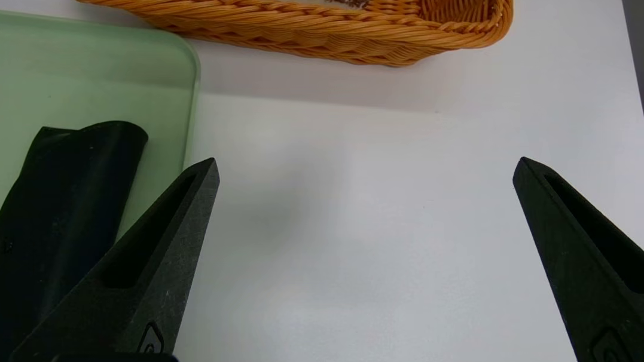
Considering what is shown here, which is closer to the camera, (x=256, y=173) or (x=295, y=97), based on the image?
(x=256, y=173)

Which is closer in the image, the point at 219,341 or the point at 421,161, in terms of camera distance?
the point at 219,341

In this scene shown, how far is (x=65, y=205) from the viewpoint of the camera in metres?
0.231

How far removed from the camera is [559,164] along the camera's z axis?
0.333 m

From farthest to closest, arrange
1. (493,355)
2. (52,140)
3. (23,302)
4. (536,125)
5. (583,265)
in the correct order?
(536,125)
(493,355)
(52,140)
(23,302)
(583,265)

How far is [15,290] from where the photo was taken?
0.219m

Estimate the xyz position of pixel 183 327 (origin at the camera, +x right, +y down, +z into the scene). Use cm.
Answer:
(-9.3, 9.8, 25.9)

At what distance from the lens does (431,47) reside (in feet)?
0.842

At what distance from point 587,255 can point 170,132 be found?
10.99 inches

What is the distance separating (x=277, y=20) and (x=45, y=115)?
0.613 feet

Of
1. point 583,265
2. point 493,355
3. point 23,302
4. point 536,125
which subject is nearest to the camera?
point 583,265

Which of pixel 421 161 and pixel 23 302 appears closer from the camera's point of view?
pixel 23 302

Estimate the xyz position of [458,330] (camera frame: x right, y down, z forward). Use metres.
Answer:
(0.101, 0.110, 0.281)

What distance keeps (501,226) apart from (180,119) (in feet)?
0.876

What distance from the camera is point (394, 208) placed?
11.89 inches

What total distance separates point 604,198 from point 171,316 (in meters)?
0.373

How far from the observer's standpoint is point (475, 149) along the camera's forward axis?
327 millimetres

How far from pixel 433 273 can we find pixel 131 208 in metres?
0.225

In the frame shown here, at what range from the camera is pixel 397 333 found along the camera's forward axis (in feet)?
0.903

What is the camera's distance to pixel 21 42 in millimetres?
297

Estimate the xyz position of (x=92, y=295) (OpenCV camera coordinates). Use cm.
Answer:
(-4.1, 2.0, 6.9)

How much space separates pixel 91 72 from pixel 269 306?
0.723 ft

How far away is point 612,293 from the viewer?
69 millimetres
